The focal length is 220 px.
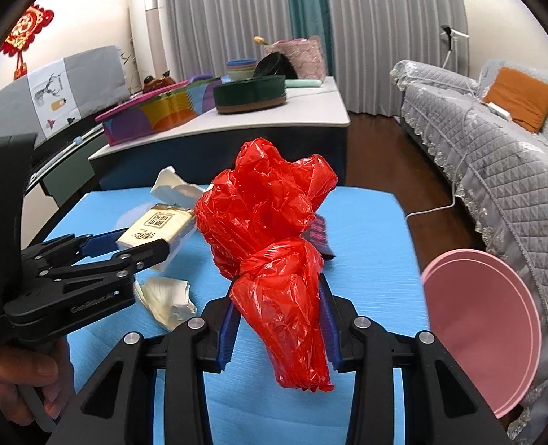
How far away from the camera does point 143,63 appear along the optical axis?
1.353m

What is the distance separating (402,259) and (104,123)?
2.072ft

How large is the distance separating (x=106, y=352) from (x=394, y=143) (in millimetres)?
1620

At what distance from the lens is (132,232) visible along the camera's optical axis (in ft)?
0.580

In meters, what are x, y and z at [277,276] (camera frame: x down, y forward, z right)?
(0.025, 0.100, 0.001)

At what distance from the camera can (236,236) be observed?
119mm

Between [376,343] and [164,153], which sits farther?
[164,153]

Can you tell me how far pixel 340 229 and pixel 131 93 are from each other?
2.016 metres

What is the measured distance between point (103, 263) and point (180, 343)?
0.287ft

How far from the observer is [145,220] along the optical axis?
7.60 inches

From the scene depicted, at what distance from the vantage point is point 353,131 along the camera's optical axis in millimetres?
1460

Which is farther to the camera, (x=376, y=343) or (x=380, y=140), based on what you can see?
(x=380, y=140)

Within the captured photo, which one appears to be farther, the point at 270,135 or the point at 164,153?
the point at 164,153

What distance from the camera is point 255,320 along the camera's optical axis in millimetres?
88

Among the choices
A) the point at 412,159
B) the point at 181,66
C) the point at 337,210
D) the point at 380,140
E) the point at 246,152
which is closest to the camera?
the point at 246,152

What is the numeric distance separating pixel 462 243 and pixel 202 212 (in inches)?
33.28

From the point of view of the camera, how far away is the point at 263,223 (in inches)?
4.75

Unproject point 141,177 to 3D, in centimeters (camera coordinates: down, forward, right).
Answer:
(-9.7, 40.2, -27.9)

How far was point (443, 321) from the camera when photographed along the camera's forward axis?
0.307 metres

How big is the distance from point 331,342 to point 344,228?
20.1 centimetres

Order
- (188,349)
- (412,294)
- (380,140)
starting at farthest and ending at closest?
(380,140), (412,294), (188,349)

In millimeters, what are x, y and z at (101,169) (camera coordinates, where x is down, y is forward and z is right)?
(-135, 418, -431)

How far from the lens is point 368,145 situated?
1.249 m
